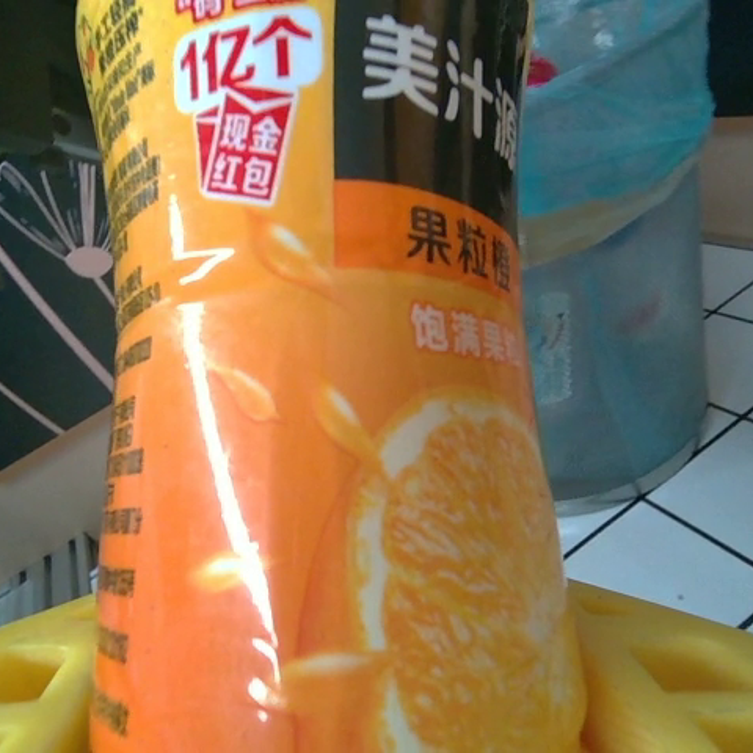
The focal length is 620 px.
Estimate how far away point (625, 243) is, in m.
0.328
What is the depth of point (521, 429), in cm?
6.4
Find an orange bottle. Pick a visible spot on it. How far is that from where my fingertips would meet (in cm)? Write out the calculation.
Where the fingertips would meet: pixel (347, 611), depth ~ 9.3 cm
Orange bottle: pixel (331, 576), depth ~ 5.1 cm
Forward = object depth - fingertip depth = 5.1 - 9.3 = -4.2 cm
Right of the fingertips ~ -0.2 cm
Down from the fingertips ~ -1.8 cm
Straight-line distance = sqrt(forward**2 + right**2 + down**2) = sqrt((-4.2)**2 + (-0.2)**2 + (-1.8)**2) = 4.6 cm
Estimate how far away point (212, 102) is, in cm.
6.1
